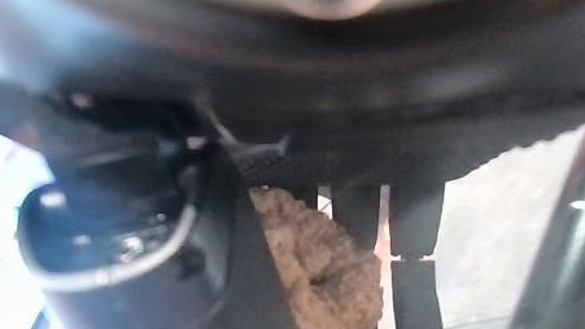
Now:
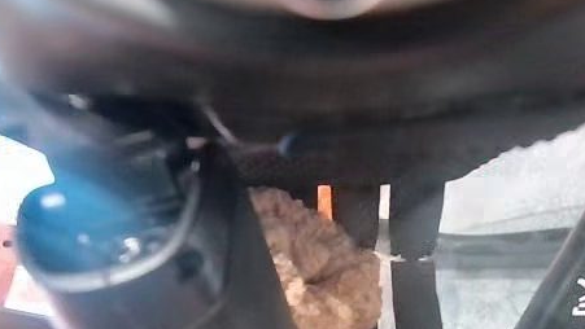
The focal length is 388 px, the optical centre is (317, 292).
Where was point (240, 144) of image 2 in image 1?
on the gripper
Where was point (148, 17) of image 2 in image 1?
on the gripper
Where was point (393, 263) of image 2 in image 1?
moved
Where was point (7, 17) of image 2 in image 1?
on the gripper
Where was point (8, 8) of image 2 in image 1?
on the gripper
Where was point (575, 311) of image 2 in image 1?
out of view
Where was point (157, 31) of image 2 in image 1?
on the gripper
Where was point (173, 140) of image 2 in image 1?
on the gripper
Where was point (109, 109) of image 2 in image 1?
on the gripper
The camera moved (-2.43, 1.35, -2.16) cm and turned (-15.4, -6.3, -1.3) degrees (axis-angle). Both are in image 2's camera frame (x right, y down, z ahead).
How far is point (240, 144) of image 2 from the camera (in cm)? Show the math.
In image 1: it moves with the camera, so can't triangulate
Estimated depth: about 5.3 cm
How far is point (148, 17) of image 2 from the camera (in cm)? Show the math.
In image 1: it moves with the camera, so can't triangulate
Estimated depth: about 3.7 cm
